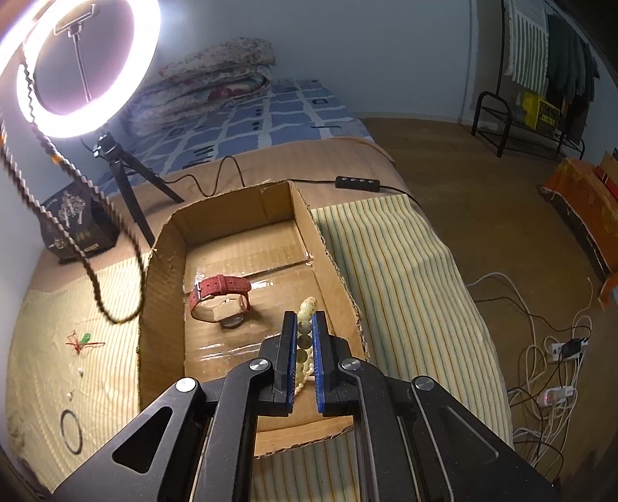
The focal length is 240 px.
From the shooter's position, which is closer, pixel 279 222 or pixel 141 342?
pixel 141 342

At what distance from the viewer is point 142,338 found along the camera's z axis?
16.5cm

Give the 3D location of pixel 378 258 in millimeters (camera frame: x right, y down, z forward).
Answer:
(84, 1, 261)

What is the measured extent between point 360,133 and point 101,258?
64.1 centimetres

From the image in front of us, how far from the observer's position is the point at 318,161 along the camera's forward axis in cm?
41.9

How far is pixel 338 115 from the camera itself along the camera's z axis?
2.072 feet

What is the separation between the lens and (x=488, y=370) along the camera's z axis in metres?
0.169

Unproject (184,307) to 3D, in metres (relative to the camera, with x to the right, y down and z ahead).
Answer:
(-0.139, 0.059, 0.247)

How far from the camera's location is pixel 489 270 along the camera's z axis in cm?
58.6

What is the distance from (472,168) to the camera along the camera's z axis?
0.955m

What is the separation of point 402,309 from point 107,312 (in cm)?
39.0

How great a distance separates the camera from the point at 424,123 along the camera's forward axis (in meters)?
1.339

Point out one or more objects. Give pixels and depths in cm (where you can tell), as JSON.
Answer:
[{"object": "striped cloth", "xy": [390, 263], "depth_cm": 25.5}, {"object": "cardboard box", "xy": [162, 270], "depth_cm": 23.3}, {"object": "black ring", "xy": [72, 431]}]

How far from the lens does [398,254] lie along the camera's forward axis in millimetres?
261

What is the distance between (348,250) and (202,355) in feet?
0.649

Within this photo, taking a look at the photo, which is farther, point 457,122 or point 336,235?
point 457,122

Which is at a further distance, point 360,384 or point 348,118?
point 348,118

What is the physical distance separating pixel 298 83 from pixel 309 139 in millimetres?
906
